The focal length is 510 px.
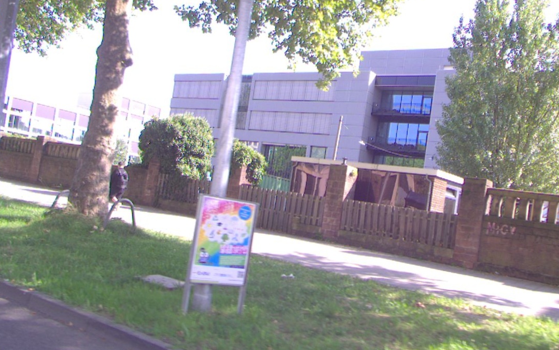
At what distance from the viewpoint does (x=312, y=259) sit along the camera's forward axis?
39.0ft

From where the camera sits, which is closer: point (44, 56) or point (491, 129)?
point (491, 129)

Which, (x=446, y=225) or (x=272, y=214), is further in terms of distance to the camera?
(x=272, y=214)

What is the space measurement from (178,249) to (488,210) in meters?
9.39

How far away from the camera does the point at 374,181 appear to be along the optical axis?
17.8 meters

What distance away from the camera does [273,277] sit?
28.4ft

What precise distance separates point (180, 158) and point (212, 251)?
1733 centimetres

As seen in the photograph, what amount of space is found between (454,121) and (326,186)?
9.39 meters

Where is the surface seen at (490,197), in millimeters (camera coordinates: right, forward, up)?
(6306, 14663, -631)

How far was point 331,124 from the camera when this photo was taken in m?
59.0

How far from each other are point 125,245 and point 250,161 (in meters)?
10.9

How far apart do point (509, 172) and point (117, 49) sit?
2172 centimetres

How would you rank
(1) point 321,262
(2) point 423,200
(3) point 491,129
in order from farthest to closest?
(3) point 491,129 > (2) point 423,200 > (1) point 321,262

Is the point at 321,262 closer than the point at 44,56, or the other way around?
the point at 321,262

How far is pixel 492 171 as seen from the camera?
24.9 m

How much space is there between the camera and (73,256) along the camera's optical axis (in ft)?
26.7

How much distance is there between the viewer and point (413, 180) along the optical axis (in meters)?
16.9

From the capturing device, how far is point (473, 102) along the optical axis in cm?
2501

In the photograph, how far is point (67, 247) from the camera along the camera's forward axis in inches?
342

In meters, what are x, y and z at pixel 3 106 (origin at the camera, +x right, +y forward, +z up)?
(-7.20, 14.53, 1.71)

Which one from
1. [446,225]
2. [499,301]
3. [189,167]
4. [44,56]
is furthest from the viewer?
[44,56]

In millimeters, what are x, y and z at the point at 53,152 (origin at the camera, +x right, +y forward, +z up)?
(-11711, 28487, 1113)

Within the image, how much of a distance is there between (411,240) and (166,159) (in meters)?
11.7
